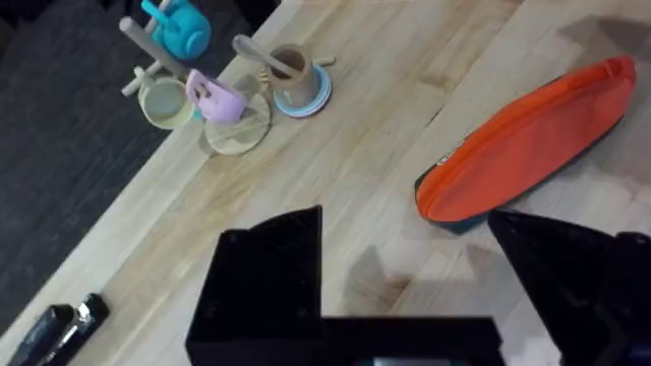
<question>Would you say point (233,175) lies more than 25 cm from where the camera is?</question>
<answer>yes</answer>
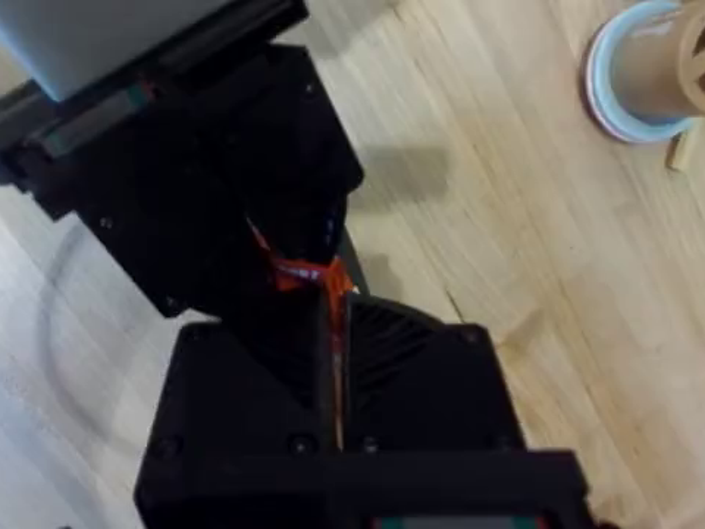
<question>Would you say point (159,55) lies more than 20 cm from where the camera is?</question>
<answer>no</answer>
